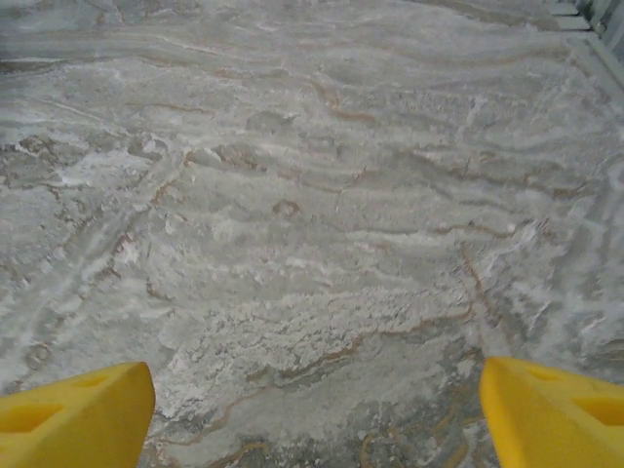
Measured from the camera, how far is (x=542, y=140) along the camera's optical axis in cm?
24.7

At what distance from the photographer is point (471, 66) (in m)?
0.296

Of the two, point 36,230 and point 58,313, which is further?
point 36,230

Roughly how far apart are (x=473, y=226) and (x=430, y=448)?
0.114 m

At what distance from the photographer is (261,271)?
0.632ft

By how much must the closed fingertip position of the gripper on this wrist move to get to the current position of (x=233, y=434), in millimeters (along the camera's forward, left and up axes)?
(57, 33, -44)

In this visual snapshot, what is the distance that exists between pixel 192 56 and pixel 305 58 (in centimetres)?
9.2

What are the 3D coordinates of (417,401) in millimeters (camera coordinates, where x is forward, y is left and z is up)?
(157, -43, -69)

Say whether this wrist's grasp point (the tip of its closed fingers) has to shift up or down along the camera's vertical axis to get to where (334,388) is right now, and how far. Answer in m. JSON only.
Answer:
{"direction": "down", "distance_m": 0.030}

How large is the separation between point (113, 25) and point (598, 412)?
41.6 cm

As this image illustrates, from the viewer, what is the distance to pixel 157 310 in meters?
0.181

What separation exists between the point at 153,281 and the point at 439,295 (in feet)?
0.463

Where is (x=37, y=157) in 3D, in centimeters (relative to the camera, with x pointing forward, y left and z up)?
(24.1, 17.6, 4.9)

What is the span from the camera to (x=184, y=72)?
0.294 metres

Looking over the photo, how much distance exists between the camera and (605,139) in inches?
9.72

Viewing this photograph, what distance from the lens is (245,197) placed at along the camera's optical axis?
0.221m

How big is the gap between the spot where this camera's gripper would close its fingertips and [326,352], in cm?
7.8

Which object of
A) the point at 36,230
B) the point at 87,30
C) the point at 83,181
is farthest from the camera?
the point at 87,30

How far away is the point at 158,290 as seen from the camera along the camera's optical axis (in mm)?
187

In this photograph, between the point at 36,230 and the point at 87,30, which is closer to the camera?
the point at 36,230

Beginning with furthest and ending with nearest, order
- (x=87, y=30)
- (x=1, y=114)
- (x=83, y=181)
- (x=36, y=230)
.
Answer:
(x=87, y=30)
(x=1, y=114)
(x=83, y=181)
(x=36, y=230)

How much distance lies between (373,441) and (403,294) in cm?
6.6

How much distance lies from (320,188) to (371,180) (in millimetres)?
31

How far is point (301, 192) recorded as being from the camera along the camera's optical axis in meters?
0.222

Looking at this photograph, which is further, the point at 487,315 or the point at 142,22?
the point at 142,22

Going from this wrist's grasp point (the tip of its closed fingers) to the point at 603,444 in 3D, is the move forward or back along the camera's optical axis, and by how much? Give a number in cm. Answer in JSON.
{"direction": "back", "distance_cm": 3.7}

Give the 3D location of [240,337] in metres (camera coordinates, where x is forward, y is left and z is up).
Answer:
(0.173, 0.033, -0.047)
